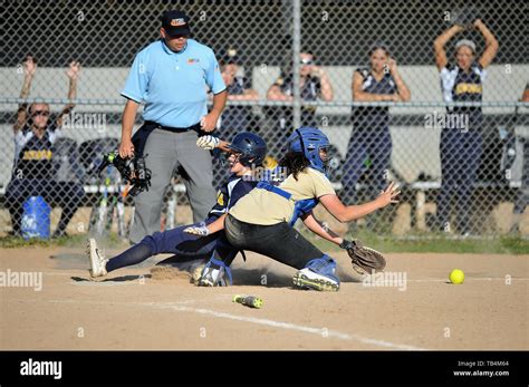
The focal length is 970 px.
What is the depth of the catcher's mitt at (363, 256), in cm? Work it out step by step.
Endpoints: (340, 245), (384, 268)
True size: about 38.5 cm
Size in pixels = sqrt((384 - 340)^2 + (268 - 245)^2) = 50 px
Depth = focal length * true size / size in pixels = 970 * 38.5 / 50 = 746.9 cm
